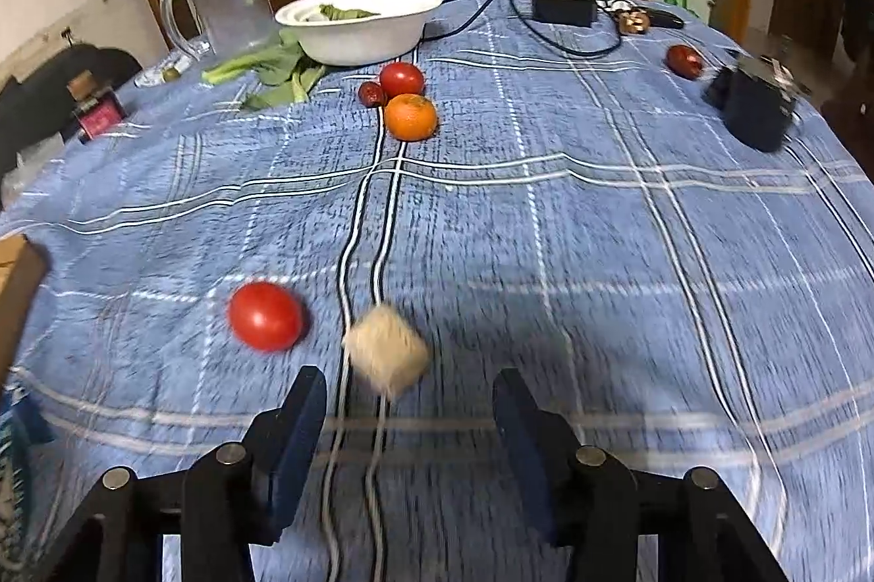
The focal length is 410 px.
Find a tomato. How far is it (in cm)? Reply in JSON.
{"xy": [265, 314], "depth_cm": 15.3}
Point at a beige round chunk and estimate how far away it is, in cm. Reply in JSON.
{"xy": [385, 349], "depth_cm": 13.4}
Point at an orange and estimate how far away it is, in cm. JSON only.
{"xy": [411, 118], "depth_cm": 23.3}
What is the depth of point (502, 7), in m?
0.400
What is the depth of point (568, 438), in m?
0.079
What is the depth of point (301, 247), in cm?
19.8
